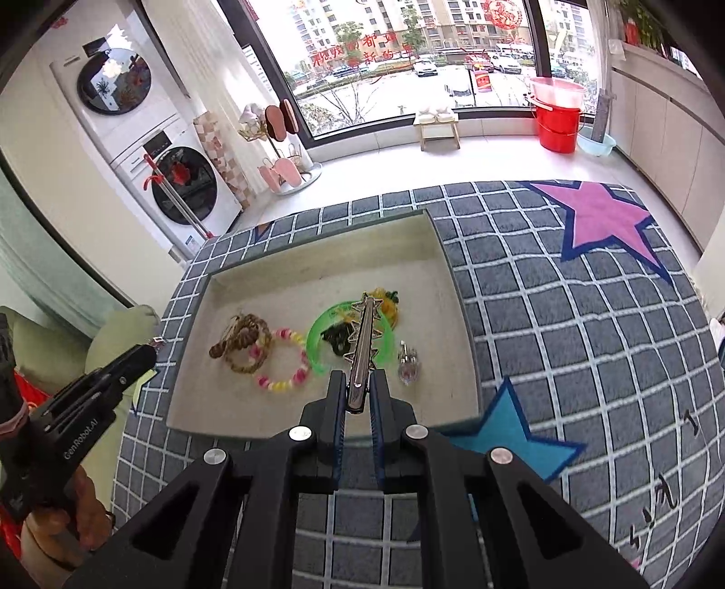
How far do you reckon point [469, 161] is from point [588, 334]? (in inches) 58 in
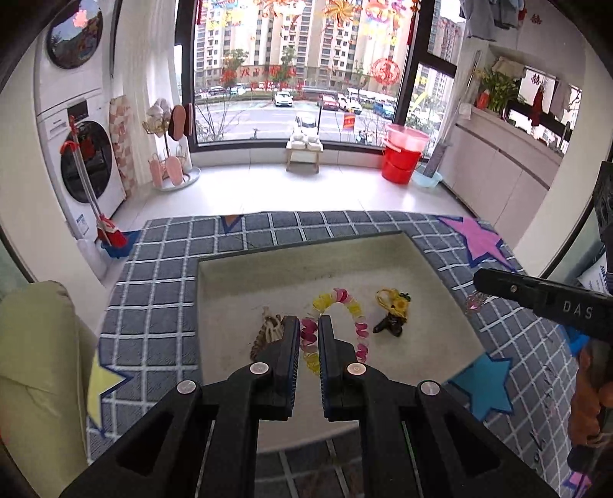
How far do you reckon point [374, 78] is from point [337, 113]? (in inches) 18 in
